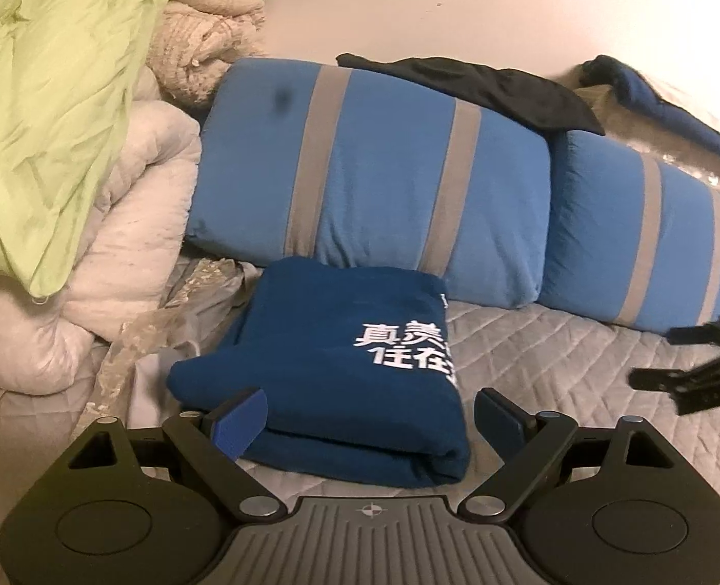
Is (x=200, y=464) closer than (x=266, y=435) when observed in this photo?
Yes

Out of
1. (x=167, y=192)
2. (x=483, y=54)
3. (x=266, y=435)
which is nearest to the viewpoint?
(x=266, y=435)

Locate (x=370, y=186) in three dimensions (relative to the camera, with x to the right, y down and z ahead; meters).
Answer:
(0.014, -0.145, 0.507)

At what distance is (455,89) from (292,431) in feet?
1.716

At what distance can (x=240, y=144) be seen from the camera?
1.586 ft

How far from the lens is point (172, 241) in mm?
429

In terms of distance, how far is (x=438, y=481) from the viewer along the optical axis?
26.9 cm

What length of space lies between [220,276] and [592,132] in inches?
25.06

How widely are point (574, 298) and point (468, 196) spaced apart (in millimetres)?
254

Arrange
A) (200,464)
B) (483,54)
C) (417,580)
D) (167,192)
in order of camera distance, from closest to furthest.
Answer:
(417,580) → (200,464) → (167,192) → (483,54)

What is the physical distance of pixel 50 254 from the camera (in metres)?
0.208

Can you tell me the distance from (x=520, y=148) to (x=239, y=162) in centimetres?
42.0

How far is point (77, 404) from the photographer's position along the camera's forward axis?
0.980 ft

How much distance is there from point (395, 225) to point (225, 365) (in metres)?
0.326

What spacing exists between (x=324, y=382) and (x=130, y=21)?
369 millimetres

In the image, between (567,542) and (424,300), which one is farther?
(424,300)

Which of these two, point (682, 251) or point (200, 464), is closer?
point (200, 464)

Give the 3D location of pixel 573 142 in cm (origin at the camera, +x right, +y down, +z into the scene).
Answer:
(34.8, -25.1, 52.2)

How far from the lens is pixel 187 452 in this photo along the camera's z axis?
0.075 metres

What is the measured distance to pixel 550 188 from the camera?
55.3 centimetres

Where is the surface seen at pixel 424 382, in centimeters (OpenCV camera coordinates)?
(5.3, 7.4, 30.3)

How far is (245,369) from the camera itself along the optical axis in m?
0.277

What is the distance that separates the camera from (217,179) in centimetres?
48.5
